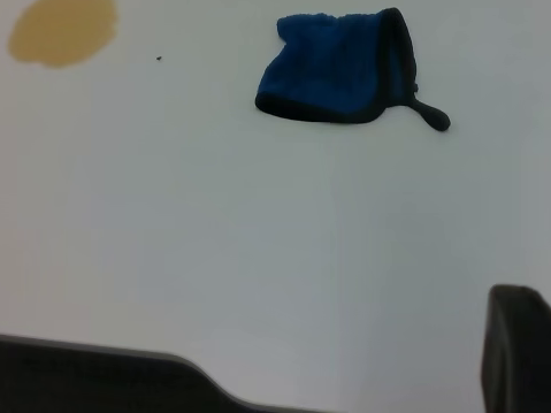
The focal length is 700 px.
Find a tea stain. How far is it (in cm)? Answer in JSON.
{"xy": [62, 24], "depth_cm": 61.3}
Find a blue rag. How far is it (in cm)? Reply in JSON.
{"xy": [338, 69], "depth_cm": 58.0}
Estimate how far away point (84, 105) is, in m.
0.568
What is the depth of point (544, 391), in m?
0.088
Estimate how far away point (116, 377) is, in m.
0.453
